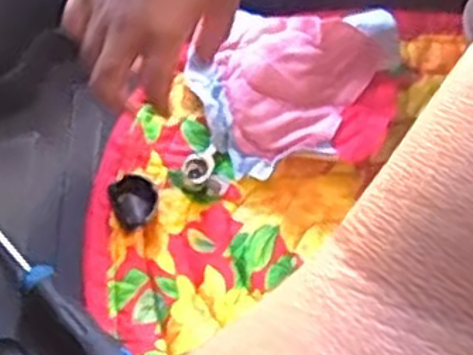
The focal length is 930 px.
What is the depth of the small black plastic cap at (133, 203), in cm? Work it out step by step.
Opposite edges: (130, 173), (130, 233)
Actual span: about 4.2 cm
Apparent span = 233 - 173 = 60 px
Distance from the camera = focal length * actual span / apparent span = 930 * 4.2 / 60 = 65.1 cm
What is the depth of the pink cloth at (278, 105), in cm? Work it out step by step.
Opposite edges: (185, 67), (398, 67)
Actual span: about 15.1 cm
Apparent span = 398 - 185 = 213 px
Distance from the camera = focal length * actual span / apparent span = 930 * 15.1 / 213 = 65.9 cm
